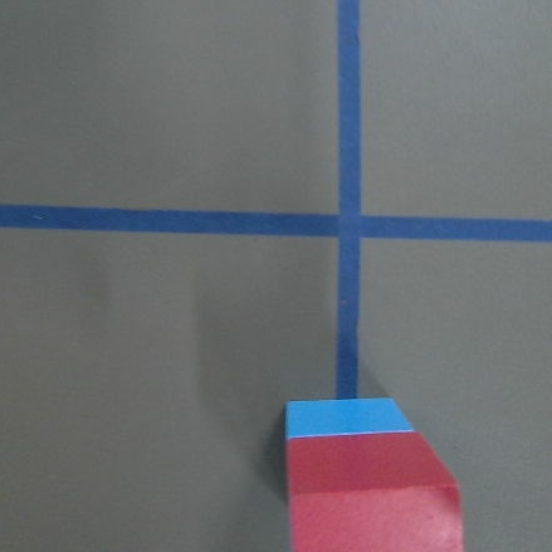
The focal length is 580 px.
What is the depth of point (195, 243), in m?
0.258
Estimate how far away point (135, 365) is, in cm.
25.8
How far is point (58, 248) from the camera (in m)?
0.255
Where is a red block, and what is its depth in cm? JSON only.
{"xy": [366, 492], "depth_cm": 16.9}
